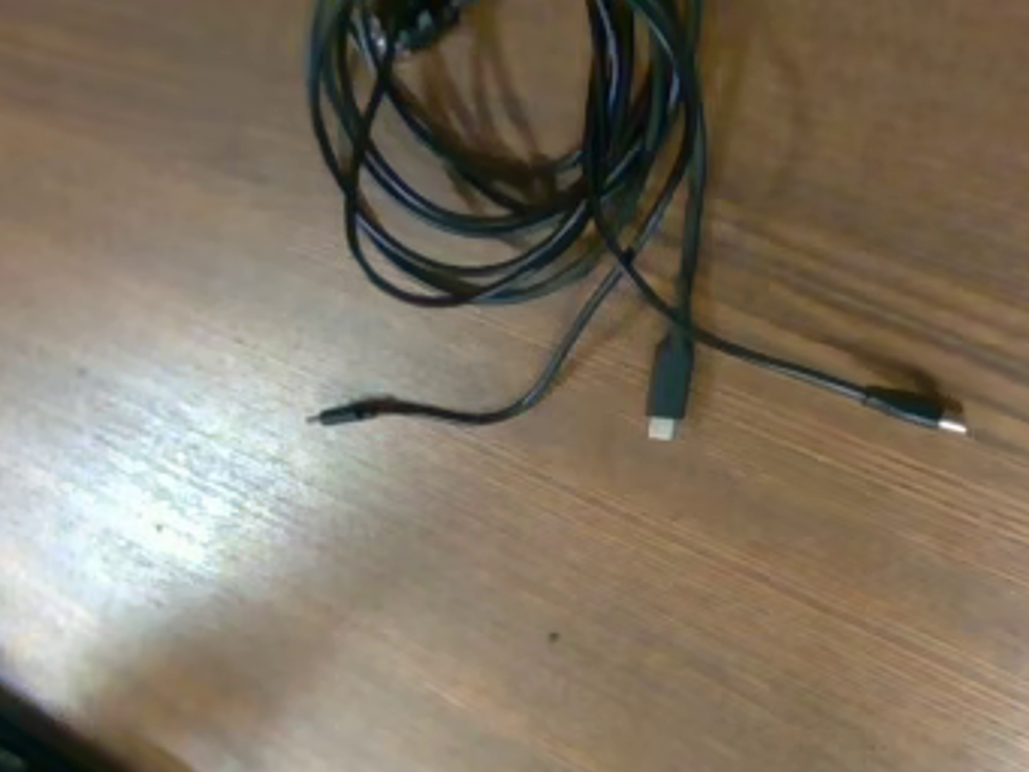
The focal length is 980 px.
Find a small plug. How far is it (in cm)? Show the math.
Location: (674, 366)
Edges: (661, 440), (678, 335)
Apparent size = √((678 - 661)² + (440 - 335)²) = 106 px
Actual size ≈ 3.4 cm
Depth = focal length · actual size / apparent size = 980 · 3.4 / 106 = 31.4 cm
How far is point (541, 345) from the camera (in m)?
0.33
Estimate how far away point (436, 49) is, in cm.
32.6
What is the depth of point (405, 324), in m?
0.36
